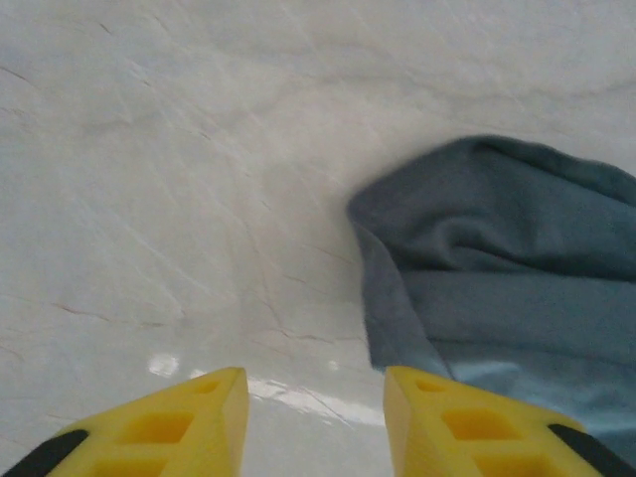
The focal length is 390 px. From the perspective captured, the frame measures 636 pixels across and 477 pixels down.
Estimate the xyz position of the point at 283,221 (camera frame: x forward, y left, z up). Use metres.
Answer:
(0.173, 0.013, 0.008)

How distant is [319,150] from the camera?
6.68 inches

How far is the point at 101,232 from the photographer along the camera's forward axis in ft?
0.56

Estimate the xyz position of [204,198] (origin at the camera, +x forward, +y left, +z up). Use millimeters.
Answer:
(170, 47, 18)

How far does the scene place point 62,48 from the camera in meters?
0.16

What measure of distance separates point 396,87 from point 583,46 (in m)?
0.09

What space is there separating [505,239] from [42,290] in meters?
0.21

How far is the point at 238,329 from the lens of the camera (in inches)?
7.03

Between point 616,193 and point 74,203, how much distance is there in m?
0.24

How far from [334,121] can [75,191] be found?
0.12 metres

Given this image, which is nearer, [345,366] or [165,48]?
[165,48]

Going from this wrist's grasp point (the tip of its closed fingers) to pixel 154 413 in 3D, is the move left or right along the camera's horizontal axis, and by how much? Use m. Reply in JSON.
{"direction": "left", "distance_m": 0.029}

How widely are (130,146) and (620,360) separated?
0.736 feet

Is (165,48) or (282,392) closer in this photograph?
(165,48)

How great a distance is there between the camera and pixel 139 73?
0.531 feet

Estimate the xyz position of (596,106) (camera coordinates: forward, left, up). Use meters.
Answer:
(0.173, -0.127, 0.060)

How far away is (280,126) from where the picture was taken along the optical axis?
0.550 ft

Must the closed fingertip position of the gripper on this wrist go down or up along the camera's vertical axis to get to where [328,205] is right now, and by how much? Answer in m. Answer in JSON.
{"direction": "up", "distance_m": 0.050}

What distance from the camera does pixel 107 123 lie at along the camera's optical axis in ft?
0.54

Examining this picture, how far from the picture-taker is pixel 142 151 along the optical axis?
0.17 meters

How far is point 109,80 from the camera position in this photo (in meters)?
0.16

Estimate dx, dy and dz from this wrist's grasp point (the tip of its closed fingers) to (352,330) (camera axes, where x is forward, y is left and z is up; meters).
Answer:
(0.088, -0.018, -0.007)

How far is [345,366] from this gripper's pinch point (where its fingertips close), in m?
0.10

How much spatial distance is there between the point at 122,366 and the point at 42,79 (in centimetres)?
12.9
